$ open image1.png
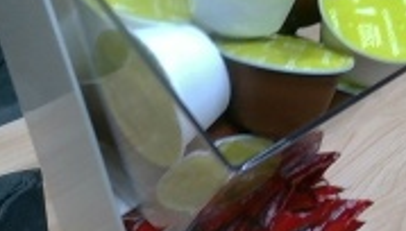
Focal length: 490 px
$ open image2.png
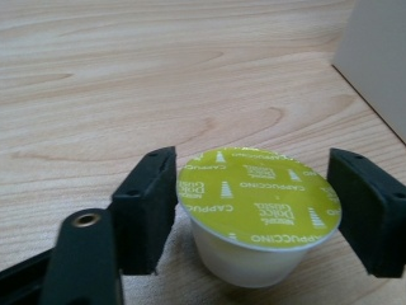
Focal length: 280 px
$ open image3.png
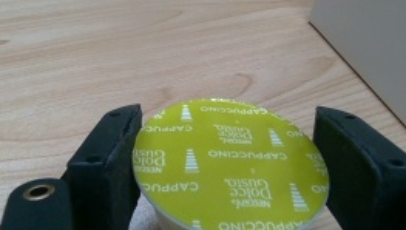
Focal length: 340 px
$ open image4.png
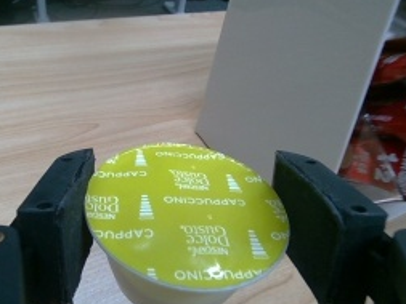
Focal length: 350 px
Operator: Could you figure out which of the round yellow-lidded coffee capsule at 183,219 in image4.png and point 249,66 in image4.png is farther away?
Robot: It's point 249,66 in image4.png.
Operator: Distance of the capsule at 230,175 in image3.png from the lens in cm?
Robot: Somewhere near 7.2 cm.
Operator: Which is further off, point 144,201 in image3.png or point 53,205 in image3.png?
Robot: Point 144,201 in image3.png is the more distant one.
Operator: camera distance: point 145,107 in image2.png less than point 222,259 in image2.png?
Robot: no
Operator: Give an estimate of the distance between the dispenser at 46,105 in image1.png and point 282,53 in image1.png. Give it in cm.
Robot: About 12.2 cm, straight-line.
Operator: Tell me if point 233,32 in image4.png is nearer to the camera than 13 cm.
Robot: no
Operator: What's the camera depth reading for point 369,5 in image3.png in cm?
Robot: The depth is 15.9 cm.
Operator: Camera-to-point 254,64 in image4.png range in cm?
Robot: Roughly 20.8 cm from the viewpoint.
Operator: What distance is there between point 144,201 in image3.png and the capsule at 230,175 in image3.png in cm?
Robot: About 5.1 cm, straight-line.
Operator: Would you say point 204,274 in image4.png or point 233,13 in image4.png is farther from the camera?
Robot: Point 233,13 in image4.png is further.
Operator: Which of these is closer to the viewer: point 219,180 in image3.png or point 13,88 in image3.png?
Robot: Point 219,180 in image3.png is closer.
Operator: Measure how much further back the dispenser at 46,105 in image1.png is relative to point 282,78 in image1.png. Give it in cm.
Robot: The dispenser at 46,105 in image1.png is 7.4 cm farther back.
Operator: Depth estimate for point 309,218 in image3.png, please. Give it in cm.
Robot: 6.7 cm or so.
